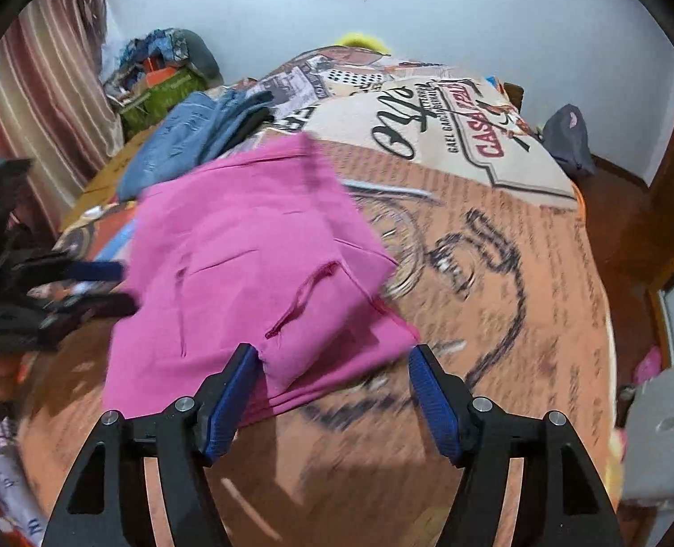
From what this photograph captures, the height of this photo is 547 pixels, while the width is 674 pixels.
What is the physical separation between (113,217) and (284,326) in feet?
1.289

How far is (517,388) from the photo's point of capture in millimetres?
141

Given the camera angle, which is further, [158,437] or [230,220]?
[230,220]

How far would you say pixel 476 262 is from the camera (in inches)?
8.14

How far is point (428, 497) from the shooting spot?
0.091m

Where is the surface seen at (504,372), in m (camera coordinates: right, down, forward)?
(0.108, 0.063, 0.146)

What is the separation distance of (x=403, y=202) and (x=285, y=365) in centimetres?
19.0

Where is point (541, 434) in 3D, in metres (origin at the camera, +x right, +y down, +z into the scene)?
(0.061, 0.047, 0.054)

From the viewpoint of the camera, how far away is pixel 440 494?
0.092 metres

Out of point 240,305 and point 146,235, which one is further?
point 146,235

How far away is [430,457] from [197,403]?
107 mm

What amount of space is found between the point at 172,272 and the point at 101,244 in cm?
26.4

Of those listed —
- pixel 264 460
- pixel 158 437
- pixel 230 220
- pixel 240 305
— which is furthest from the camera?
pixel 230 220

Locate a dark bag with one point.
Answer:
[564,137]

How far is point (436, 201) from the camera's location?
0.248 metres

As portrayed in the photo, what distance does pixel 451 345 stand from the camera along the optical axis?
0.155 meters

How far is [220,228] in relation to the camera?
6.60 inches

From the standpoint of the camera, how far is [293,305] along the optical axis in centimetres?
12.6
